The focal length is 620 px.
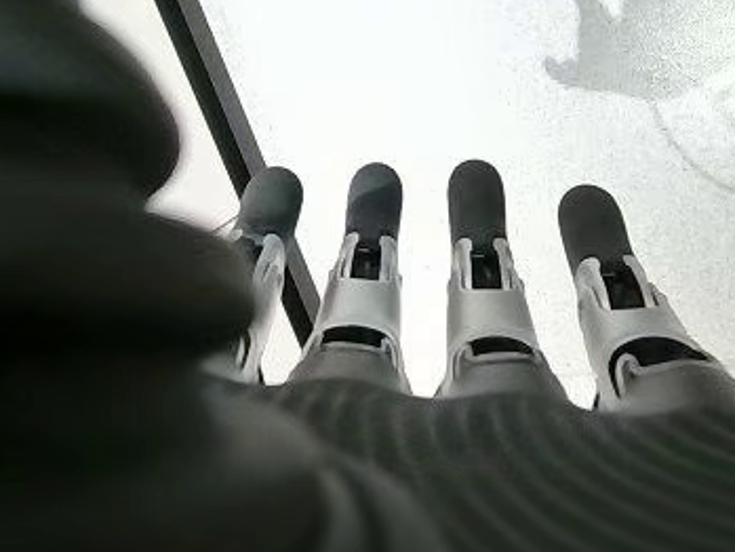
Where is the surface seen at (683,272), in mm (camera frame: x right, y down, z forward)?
(287, -4, 570)

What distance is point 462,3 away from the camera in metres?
0.539

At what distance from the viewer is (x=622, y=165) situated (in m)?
0.550

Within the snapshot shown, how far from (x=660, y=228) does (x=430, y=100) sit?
240 millimetres

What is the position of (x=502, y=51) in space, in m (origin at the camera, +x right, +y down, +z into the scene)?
(0.122, -0.203, 0.545)

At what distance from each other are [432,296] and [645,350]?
0.570m

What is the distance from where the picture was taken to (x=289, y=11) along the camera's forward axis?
1.953ft

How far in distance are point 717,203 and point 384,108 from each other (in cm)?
31.1

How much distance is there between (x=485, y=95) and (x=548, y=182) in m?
0.100

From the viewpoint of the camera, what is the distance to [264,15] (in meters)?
0.604

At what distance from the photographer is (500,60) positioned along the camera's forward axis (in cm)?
54.8

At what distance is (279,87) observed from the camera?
2.063 feet

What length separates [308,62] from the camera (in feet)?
2.000

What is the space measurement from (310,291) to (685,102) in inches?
15.81

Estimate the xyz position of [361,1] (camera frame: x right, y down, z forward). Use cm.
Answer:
(-0.6, -26.2, 56.9)

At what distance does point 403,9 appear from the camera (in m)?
0.559

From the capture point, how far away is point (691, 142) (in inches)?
20.52
